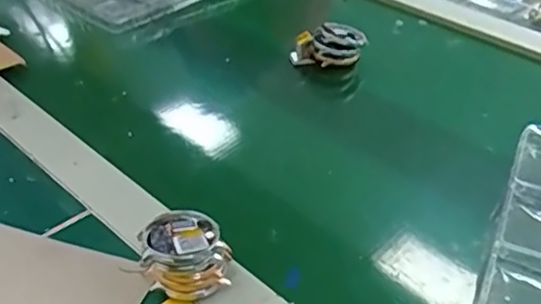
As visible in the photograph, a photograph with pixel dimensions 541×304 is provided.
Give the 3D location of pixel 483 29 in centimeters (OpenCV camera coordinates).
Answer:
(22.9, -13.1, 70.2)

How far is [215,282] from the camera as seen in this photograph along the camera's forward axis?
1.254ft

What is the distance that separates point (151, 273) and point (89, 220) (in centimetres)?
9.2

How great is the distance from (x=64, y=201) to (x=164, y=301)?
0.406ft

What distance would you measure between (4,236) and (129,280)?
10.4 centimetres

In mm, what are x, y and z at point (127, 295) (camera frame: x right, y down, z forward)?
(-86, 87, 382)

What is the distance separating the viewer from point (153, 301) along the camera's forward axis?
0.386 m

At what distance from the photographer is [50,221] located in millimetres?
444

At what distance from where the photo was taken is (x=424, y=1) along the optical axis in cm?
75.2

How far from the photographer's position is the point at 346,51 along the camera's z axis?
621 millimetres

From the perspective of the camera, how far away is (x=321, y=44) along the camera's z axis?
620 millimetres

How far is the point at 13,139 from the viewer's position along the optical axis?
0.519m

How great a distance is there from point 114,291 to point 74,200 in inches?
3.89

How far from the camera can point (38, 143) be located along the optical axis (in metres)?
0.519

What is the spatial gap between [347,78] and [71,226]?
32.0 centimetres

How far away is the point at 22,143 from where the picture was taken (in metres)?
0.516

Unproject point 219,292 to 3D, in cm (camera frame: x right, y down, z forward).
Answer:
(-3.1, 8.7, 39.1)
